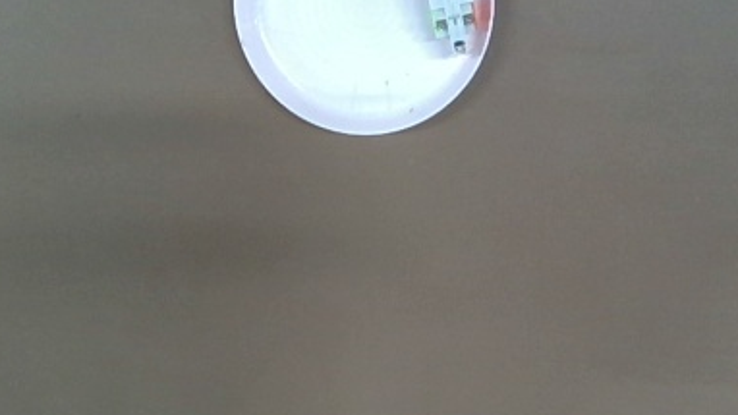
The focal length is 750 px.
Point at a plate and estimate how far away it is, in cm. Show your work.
Pixel: (339, 41)
Opposite edges: (234, 0), (493, 0)
Span in pixels = 493 - 234 = 259 px
True span ≈ 18.7 cm
Depth = focal length * true span / span in pixels = 750 * 18.7 / 259 = 54.2 cm
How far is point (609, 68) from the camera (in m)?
0.548
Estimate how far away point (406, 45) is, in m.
0.552
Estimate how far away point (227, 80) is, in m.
0.569
